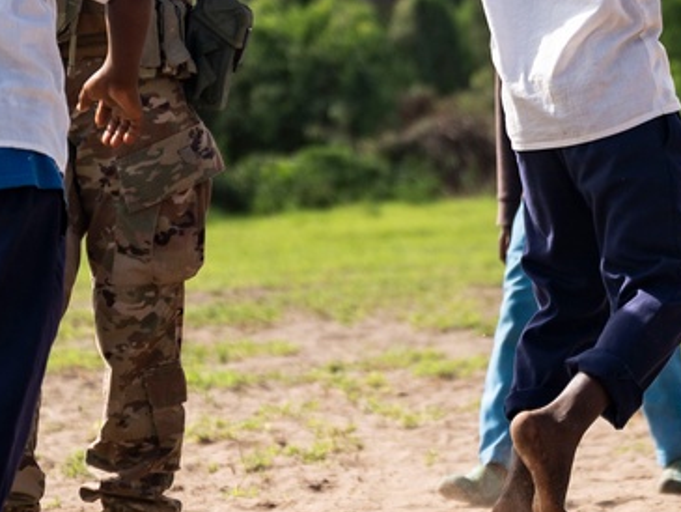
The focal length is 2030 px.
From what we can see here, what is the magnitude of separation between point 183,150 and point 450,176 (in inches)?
1256

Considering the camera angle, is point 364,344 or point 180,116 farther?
point 364,344

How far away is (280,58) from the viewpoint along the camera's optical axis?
1548 inches

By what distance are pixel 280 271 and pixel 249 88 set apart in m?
21.0

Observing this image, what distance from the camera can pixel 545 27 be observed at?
451 cm

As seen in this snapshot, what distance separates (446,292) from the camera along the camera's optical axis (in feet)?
51.0

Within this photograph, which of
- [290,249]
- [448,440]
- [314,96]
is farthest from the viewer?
[314,96]

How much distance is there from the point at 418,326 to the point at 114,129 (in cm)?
883

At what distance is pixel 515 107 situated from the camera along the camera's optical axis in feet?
15.2

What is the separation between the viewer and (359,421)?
29.1ft

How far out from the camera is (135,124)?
4.18m

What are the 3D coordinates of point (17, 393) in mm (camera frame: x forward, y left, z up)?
(3828, 608, -258)

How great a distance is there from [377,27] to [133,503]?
37854 millimetres

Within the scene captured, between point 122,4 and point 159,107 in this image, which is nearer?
point 122,4

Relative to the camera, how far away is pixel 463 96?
140 feet

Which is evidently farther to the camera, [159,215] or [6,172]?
[159,215]

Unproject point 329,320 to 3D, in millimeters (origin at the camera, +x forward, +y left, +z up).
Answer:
(13590, 76, -427)

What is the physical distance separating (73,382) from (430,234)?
13962mm

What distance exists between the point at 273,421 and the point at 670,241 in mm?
4526

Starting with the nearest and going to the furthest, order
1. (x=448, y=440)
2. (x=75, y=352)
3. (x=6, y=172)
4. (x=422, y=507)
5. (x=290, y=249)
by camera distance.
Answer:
(x=6, y=172) < (x=422, y=507) < (x=448, y=440) < (x=75, y=352) < (x=290, y=249)

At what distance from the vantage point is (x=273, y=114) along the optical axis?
38887 mm

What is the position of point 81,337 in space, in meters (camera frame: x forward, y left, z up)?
(12.97, 1.66, -0.52)

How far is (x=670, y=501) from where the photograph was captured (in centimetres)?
672
